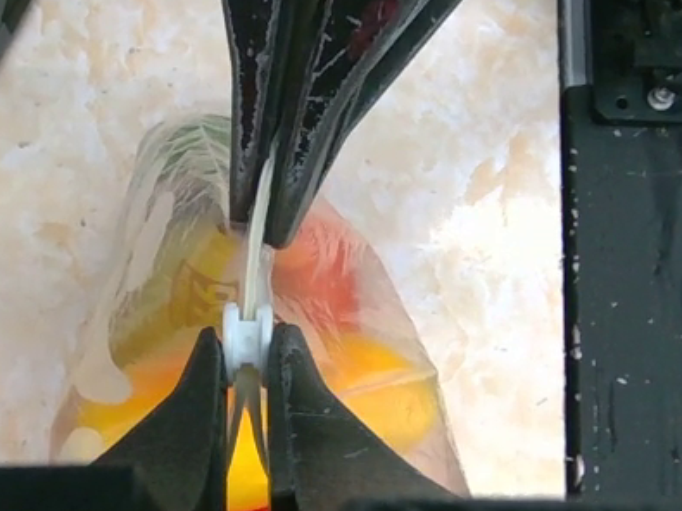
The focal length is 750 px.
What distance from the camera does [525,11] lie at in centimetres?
44.9

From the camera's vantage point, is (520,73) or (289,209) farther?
(520,73)

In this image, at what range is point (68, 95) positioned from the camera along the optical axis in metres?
0.417

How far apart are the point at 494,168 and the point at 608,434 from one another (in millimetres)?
151

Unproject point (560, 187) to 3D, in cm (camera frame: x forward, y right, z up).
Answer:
(42.5, 11.9, 3.8)

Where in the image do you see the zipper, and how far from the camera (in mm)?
[252, 273], 141 mm

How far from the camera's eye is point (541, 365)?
1.318 ft

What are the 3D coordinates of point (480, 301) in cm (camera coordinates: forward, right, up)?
(40.7, 7.3, -2.4)

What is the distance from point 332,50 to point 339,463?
0.226 feet

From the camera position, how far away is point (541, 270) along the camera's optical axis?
1.357 ft

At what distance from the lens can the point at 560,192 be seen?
0.424 m

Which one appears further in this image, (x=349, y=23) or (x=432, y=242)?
(x=432, y=242)

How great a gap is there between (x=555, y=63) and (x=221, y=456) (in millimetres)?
406

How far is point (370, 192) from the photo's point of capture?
416 millimetres

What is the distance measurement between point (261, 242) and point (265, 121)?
2.6 centimetres

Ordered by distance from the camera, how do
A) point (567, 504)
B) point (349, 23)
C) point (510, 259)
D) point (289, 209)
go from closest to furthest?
point (567, 504)
point (349, 23)
point (289, 209)
point (510, 259)

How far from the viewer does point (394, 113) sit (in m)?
0.428

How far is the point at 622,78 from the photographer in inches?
16.96
